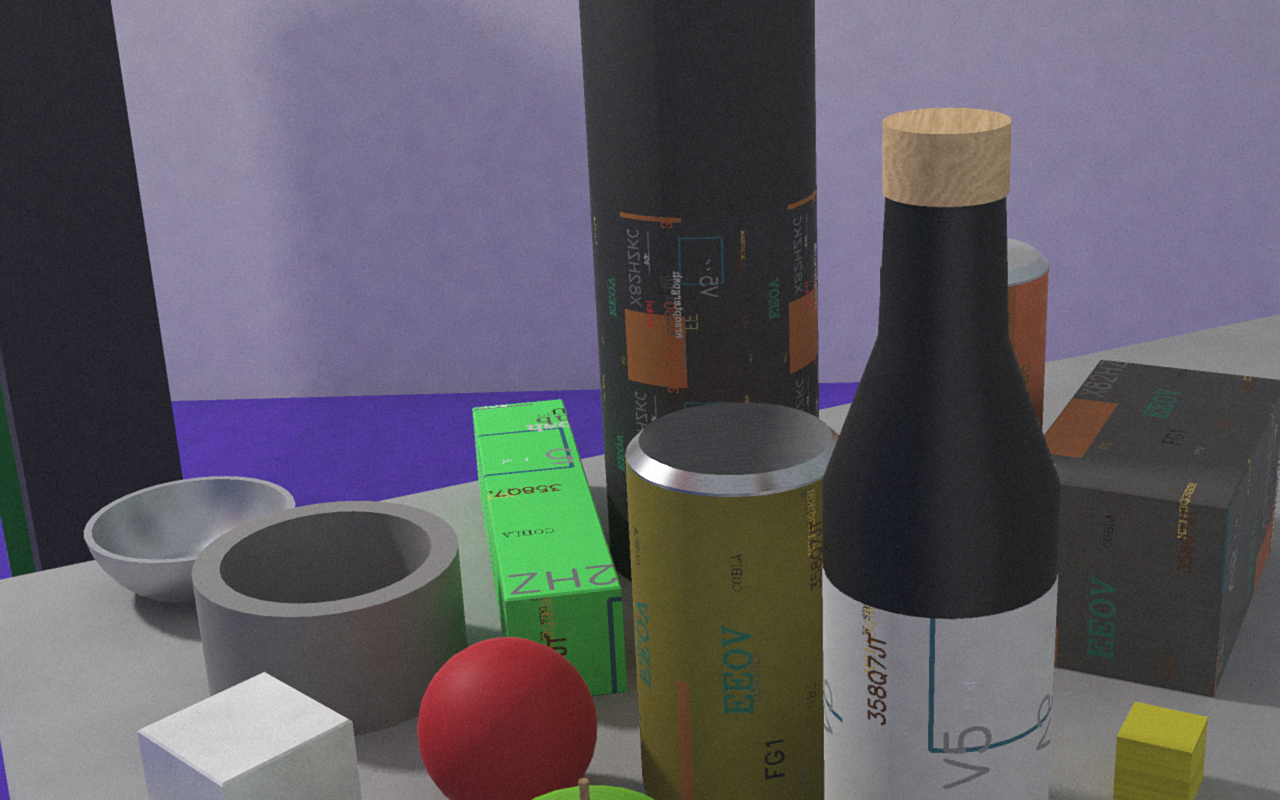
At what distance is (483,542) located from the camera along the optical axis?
0.744m

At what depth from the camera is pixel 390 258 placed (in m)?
3.502

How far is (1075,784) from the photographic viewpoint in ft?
1.819

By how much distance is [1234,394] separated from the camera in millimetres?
668

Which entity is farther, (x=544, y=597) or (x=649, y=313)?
(x=649, y=313)

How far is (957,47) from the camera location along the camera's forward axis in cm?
330.3

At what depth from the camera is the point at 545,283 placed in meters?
3.506

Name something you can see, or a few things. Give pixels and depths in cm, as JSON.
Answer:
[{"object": "cube", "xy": [1159, 754], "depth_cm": 53.3}, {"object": "bottle", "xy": [941, 500], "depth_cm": 41.3}]

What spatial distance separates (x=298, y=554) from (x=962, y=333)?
336 millimetres

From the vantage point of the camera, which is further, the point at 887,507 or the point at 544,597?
the point at 544,597

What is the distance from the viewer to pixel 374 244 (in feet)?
11.459

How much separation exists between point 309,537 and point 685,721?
20.5cm

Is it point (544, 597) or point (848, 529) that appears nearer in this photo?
point (848, 529)

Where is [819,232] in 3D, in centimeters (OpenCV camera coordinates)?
(35.7, -33.3, 344.4)

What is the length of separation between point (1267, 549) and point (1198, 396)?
7.4cm

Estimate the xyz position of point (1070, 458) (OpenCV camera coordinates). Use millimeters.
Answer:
(153, 21, 617)

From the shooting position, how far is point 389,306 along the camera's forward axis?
11.608 ft

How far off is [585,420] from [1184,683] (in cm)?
283.4
